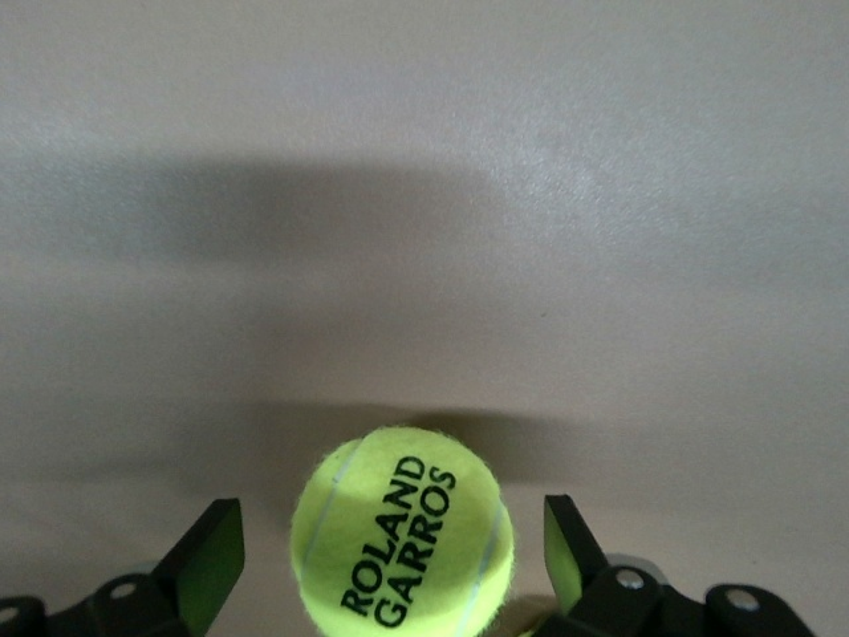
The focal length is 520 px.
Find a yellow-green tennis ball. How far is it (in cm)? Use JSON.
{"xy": [402, 547], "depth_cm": 12.9}
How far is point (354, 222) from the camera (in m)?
0.169
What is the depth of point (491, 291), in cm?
17.5
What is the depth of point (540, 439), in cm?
18.8
